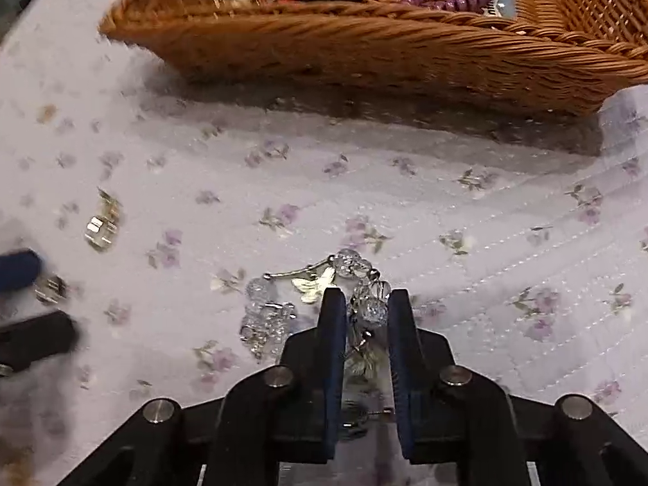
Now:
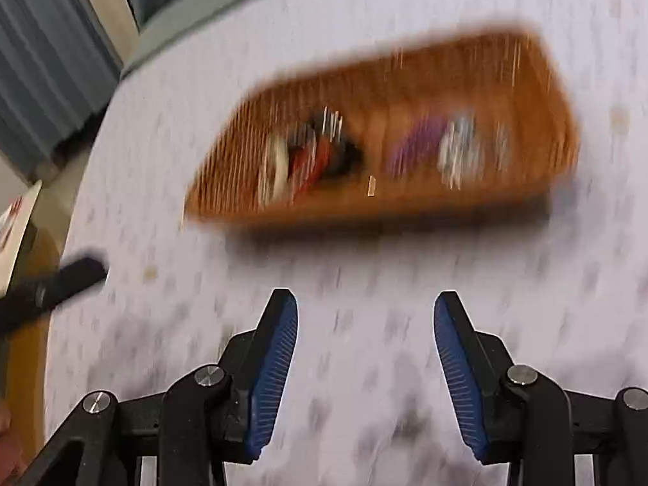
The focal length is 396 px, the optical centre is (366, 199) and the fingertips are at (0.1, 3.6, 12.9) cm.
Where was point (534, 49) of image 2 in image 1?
out of view
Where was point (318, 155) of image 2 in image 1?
out of view
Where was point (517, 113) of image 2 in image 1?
[570, 10]
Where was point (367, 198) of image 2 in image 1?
[359, 21]
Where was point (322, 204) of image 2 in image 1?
[293, 19]
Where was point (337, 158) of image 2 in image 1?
out of view
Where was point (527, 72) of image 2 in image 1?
out of view
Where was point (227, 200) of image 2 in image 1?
[162, 14]
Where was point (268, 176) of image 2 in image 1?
out of view
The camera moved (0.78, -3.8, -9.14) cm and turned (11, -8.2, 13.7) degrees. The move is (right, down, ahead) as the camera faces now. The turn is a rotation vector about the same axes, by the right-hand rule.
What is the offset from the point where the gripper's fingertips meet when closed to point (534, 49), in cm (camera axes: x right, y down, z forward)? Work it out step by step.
Same point in image 1: out of view, so can't triangulate
Depth ≈ 26.5 cm
Right of the camera ≈ 12.7 cm
Down from the camera ≈ -11.4 cm
Offset = (right, down, depth) - fingertips = (12.7, -11.4, 26.5) - (0.1, 3.6, 12.9) = (12.6, -15.0, 13.6) cm
Between the fingers? no
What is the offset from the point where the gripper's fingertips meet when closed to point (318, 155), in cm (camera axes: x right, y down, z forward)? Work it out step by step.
Same point in image 1: out of view, so can't triangulate
Depth ≈ 30.4 cm
Right of the camera = (x - centre x) · depth / focal length = (318 - 366) · 30.4 / 396 = -3.7 cm
Down from the camera = (y - centre y) · depth / focal length = (155 - 199) · 30.4 / 396 = -3.4 cm
Offset = (right, down, depth) - fingertips = (-3.7, -3.4, 30.4) - (0.1, 3.6, 12.9) = (-3.8, -7.0, 17.5) cm
Between the fingers? no
